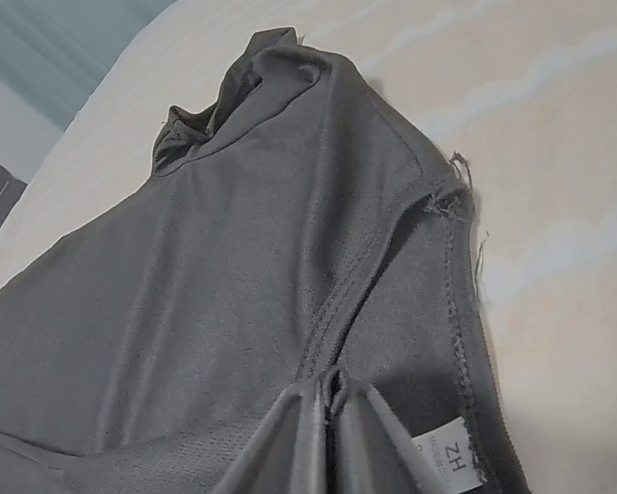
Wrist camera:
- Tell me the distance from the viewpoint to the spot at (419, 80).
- That's 0.172 m.
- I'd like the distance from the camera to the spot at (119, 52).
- Approximately 1.683 m.
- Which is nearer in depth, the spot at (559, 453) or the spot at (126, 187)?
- The spot at (559, 453) is nearer.
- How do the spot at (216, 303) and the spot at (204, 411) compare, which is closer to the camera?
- The spot at (204, 411), by the look of it.
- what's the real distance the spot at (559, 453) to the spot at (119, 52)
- My estimate is 2.180 m.
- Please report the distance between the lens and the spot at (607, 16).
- Roughly 0.120 m.
